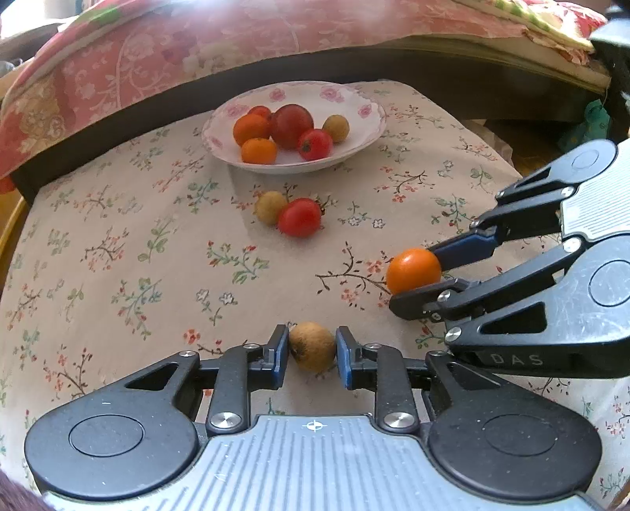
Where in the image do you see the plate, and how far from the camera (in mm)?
(366, 106), 278 mm

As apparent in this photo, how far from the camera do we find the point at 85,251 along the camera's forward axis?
0.704 ft

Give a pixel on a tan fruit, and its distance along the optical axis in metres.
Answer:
[270, 207], 0.209 metres

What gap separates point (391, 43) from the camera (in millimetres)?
346

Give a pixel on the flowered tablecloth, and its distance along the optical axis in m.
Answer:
[118,275], 0.199 m

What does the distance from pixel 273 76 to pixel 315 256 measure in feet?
0.947

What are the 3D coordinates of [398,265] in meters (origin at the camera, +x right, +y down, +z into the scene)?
(0.048, 0.000, 0.164)

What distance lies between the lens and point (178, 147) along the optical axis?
301 millimetres

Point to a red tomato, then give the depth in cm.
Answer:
(300, 217), 20.0 cm

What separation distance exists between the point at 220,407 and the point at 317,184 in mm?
213

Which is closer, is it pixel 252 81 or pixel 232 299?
pixel 232 299

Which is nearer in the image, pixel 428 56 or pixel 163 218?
pixel 163 218

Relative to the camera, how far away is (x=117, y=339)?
6.62 inches

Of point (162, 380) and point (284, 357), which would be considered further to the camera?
point (284, 357)

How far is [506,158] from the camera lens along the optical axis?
26.09 inches

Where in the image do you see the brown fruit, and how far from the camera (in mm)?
(312, 351), 139 mm

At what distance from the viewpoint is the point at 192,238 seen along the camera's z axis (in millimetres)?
219

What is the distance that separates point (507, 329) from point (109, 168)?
0.410m

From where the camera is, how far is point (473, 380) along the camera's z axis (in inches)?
3.17

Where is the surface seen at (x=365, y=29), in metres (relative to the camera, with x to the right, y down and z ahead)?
(0.073, -0.339, 0.316)

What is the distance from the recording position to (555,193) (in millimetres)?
102

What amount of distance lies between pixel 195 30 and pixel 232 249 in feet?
0.987
